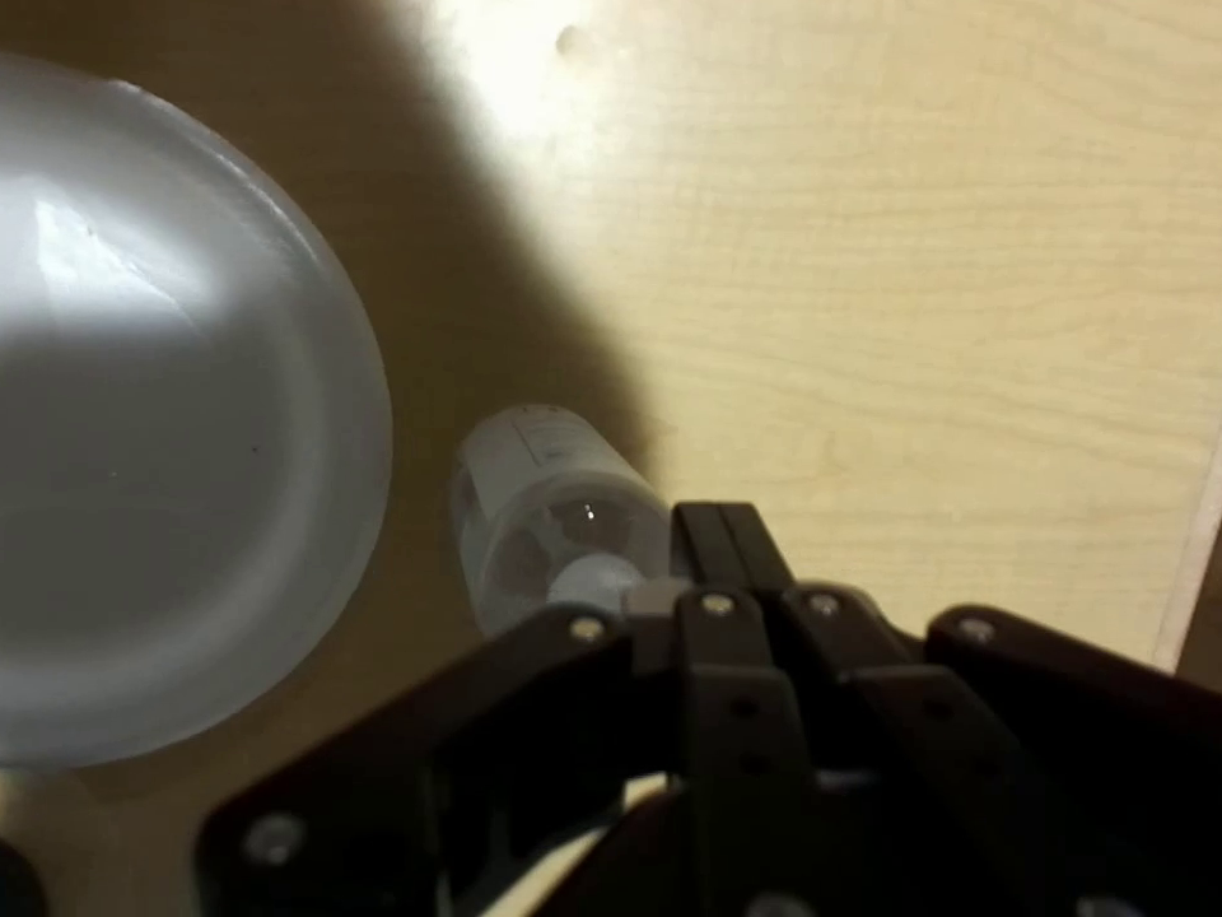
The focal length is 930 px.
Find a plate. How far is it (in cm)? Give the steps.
Location: (57, 392)
Endpoints: (56, 68), (56, 764)
Span in pixels = 764 − 68 = 696 px
Real span ≈ 21.8 cm
Depth = focal length × real span / span in pixels = 930 × 21.8 / 696 = 29.1 cm
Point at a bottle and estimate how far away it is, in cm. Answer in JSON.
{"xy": [561, 524], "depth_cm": 22.8}
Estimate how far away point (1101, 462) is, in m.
0.376
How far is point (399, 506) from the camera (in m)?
0.324
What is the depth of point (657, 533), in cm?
22.5
